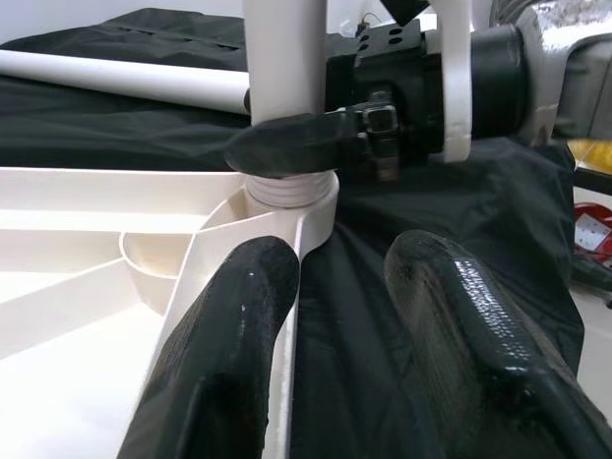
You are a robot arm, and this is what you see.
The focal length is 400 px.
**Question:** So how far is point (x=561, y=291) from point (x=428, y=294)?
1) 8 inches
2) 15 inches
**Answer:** 1)

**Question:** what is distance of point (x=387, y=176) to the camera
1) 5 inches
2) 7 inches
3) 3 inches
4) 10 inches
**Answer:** 2)

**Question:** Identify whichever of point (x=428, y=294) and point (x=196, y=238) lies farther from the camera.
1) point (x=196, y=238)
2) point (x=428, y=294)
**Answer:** 1)

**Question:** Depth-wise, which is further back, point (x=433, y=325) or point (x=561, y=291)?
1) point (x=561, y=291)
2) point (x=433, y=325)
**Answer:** 1)

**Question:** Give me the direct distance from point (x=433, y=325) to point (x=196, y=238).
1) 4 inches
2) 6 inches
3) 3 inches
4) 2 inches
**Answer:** 2)

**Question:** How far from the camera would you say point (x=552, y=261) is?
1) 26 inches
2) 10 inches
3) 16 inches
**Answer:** 2)

